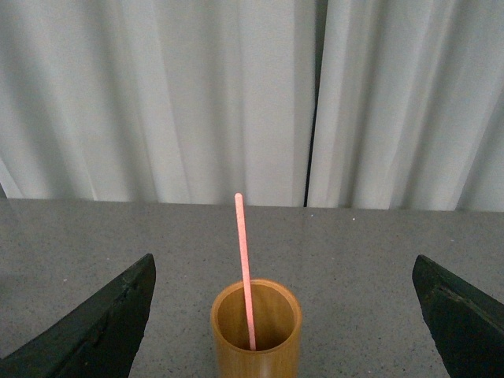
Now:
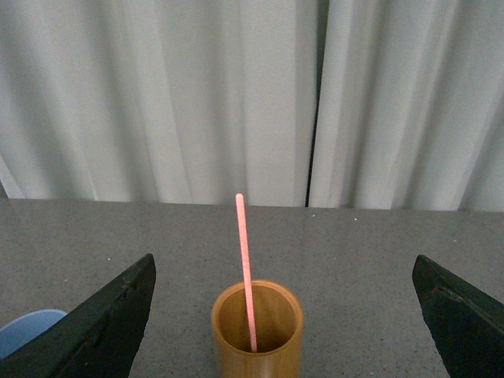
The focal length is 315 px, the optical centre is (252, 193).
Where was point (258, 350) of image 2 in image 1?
[257, 348]
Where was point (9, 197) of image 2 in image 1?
[8, 197]
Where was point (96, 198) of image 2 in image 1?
[95, 198]
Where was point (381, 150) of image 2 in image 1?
[379, 150]
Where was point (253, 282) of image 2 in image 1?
[251, 281]
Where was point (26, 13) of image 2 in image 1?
[25, 14]
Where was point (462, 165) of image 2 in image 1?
[460, 165]
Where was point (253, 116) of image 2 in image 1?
[251, 116]
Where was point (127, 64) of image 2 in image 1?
[127, 65]
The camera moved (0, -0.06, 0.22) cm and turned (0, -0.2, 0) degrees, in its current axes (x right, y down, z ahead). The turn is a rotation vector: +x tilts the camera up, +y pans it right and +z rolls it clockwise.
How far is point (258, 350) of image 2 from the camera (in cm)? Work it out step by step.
Same point in image 1: (257, 348)
Lens distortion: small
Without the rotation = (257, 348) rotated by (0, 0.2, 0) degrees = (258, 348)
Shift in y = 348 - 350 = -2 px, too small to triangulate
Depth by eye ~ 33.9 cm
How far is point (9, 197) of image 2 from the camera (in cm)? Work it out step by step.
Same point in image 1: (8, 197)
Lens distortion: small
Without the rotation = (8, 197) rotated by (0, 0.2, 0) degrees = (10, 197)
Shift in x = 10 - 9 = 1 px, too small to triangulate
Depth by eye ~ 70.5 cm
